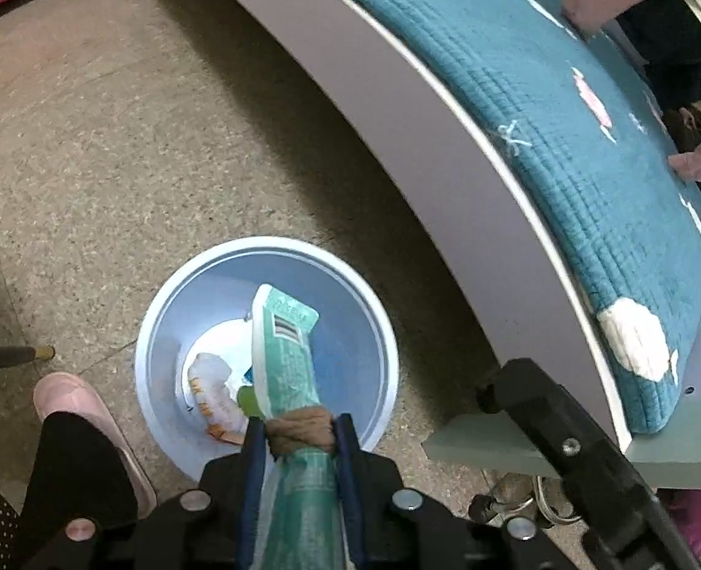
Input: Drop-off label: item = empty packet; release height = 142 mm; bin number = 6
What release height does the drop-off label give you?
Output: The label gives a release height of 142 mm.
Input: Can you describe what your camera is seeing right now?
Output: A gripper holds a teal and white packet over a round, pale blue bin with some litter in it, on a speckled floor beside a surface covered with quilted teal fabric.
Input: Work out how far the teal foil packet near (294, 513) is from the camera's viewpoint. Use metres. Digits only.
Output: 0.087
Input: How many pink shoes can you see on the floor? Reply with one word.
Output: One
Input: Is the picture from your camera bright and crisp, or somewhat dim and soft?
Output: It is somewhat dim and soft, with a shadow across part of the floor.
